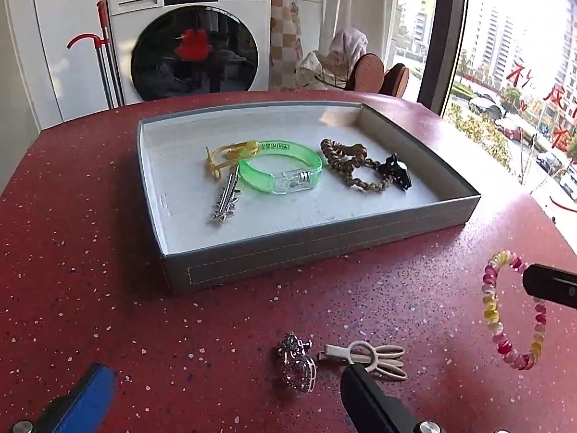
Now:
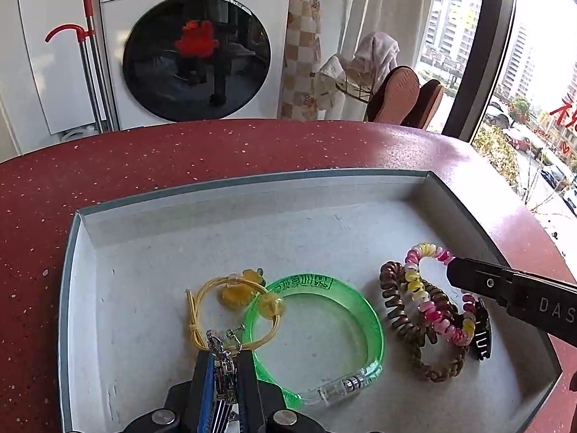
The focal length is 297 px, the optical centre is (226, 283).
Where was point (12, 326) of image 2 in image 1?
[88, 188]
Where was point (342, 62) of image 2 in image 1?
[318, 56]
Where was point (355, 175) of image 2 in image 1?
[305, 105]
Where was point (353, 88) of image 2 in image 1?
[330, 77]
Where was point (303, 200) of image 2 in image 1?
[273, 120]
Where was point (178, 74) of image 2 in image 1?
[178, 78]
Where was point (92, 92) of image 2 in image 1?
[108, 93]
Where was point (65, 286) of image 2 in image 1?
[139, 145]
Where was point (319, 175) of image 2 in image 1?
[281, 105]
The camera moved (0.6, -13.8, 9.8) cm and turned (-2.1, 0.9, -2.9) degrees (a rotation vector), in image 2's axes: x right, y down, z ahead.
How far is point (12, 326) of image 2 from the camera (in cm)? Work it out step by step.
In image 1: (88, 188)
Lens distortion: too large to triangulate
Depth by eye ≈ 15.6 cm
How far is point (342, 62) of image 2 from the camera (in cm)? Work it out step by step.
In image 1: (318, 56)
Lens distortion: too large to triangulate
Depth by eye ≈ 66.3 cm
